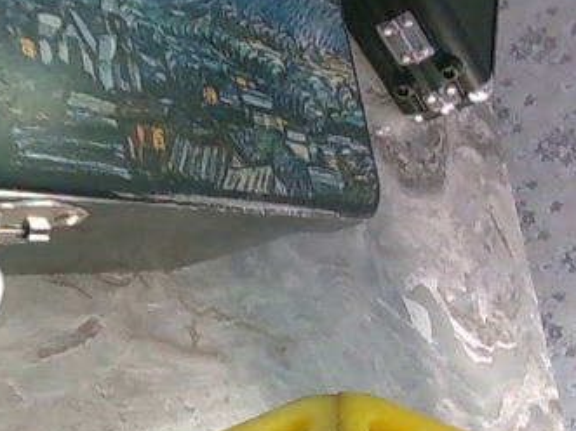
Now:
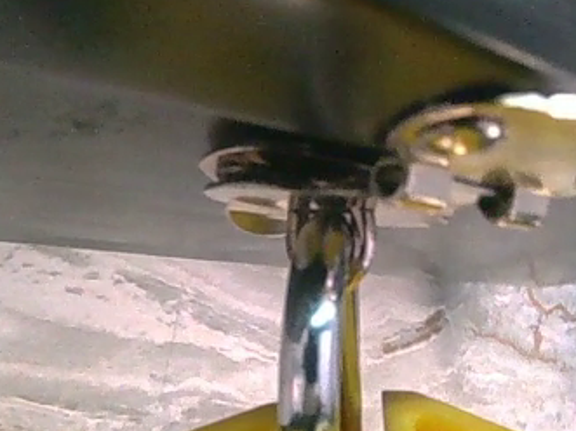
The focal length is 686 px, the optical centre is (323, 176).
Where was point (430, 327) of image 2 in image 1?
[85, 333]
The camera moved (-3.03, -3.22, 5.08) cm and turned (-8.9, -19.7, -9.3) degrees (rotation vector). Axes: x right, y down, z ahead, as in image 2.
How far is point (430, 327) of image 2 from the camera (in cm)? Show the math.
Match in image 1: (85, 333)
Lens distortion: small
Without the rotation = (85, 333) rotated by (8.9, 19.7, 9.3) degrees = (319, 199)
Parallax in y = 199 − 327 = -128 px
Pixels from centre = 199 − 176 = 23 px
Depth = (focal length × move down − pixels from centre × move ahead) / parallax = (686 × (-3.22) − 23 × 5.08) / (-128) = (-2208.92 − 116.84) / (-128) = -2325.76 / (-128) = 18.2 cm
